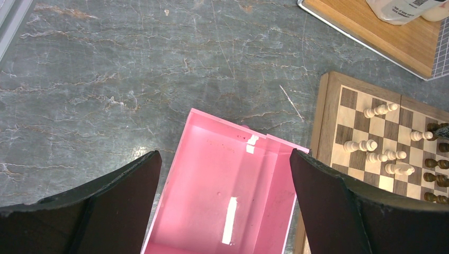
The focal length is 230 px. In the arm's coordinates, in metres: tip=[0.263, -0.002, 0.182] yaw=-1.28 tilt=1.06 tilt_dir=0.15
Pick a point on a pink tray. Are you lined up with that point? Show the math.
Pink tray: pixel (225, 210)
Going straight down, the gripper lands at: (195, 161)
Error right in the picture ≈ 0.042 m
Error up in the picture ≈ -0.066 m
Picture right, in the arm's axes = (cos(yaw), sin(yaw)) = (cos(-1.28), sin(-1.28)) = (0.287, -0.958)
Picture up, in the arm's axes = (-sin(yaw), cos(yaw)) = (0.958, 0.287)
Move = error right × picture right + error up × picture up = 0.042 × (0.287, -0.958) + (-0.066) × (0.958, 0.287) = (-0.051, -0.059) m
Target = tip + move = (0.263, -0.002) + (-0.051, -0.059) = (0.212, -0.061) m
Length of the move = √((-0.051)² + (-0.059)²) = 0.078 m
Lined up (within 0.02 m)? 0.078 ≥ 0.02, so no
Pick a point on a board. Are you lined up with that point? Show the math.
Board: pixel (348, 95)
Going straight down, the gripper lands at: (195, 161)
Error right in the picture ≈ 0.238 m
Error up in the picture ≈ 0.105 m
Picture right, in the arm's axes = (cos(yaw), sin(yaw)) = (cos(-1.28), sin(-1.28)) = (0.287, -0.958)
Picture up, in the arm's axes = (-sin(yaw), cos(yaw)) = (0.958, 0.287)
Move = error right × picture right + error up × picture up = 0.238 × (0.287, -0.958) + 0.105 × (0.958, 0.287) = (0.169, -0.198) m
Target = tip + move = (0.263, -0.002) + (0.169, -0.198) = (0.432, -0.200) m
Length of the move = √(0.169² + (-0.198)²) = 0.260 m
Lined up (within 0.02 m)? 0.260 ≥ 0.02, so no
